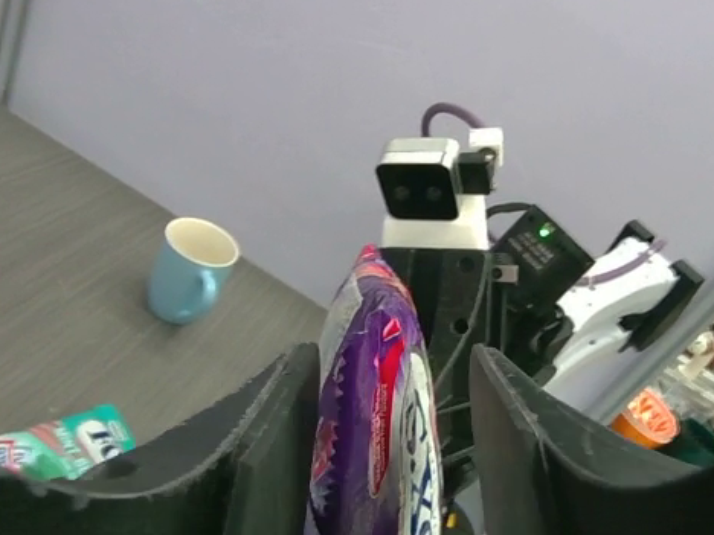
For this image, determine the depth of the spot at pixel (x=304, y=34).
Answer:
About 77.1 cm.
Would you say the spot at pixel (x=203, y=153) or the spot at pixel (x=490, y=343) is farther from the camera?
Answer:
The spot at pixel (x=203, y=153).
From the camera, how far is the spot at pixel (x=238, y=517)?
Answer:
About 7.3 cm.
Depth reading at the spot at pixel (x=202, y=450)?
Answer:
About 8.2 cm.
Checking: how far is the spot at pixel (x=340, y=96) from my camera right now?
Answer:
About 78.9 cm.
